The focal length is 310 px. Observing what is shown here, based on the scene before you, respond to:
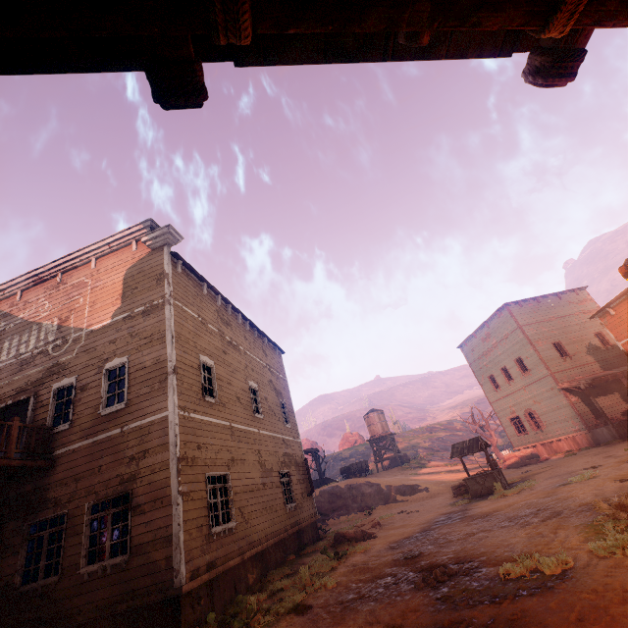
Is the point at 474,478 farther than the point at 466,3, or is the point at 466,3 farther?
the point at 474,478

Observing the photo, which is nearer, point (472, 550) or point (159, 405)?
point (472, 550)

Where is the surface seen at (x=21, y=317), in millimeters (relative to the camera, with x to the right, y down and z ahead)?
(-11777, 138, 12625)

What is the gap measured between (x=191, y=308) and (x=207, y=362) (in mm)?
2193

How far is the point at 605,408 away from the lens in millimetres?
21672

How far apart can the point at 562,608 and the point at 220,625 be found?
20.8ft

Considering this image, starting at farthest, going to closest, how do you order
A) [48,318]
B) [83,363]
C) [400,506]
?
[400,506] > [48,318] > [83,363]

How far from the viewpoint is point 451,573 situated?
6.06m

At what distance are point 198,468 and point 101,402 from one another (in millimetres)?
3715

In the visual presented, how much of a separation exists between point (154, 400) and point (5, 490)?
5205 millimetres

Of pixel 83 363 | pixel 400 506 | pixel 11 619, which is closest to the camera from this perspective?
pixel 11 619

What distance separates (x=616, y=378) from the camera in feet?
68.1

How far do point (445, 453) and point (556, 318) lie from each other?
25129 millimetres

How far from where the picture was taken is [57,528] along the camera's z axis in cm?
836

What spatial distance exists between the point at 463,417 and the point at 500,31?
246ft

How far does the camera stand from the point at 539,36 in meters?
1.40

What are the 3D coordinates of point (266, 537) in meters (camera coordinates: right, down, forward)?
(-1.72, 8.09, 11.38)

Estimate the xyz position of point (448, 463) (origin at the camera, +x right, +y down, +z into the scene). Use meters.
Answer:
(13.90, 15.41, 32.34)

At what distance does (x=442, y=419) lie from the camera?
7112cm

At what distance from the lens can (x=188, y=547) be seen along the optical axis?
7.68 m

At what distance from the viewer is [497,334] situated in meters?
27.1

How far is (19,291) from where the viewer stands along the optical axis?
43.4ft

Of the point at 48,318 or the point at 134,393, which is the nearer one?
the point at 134,393
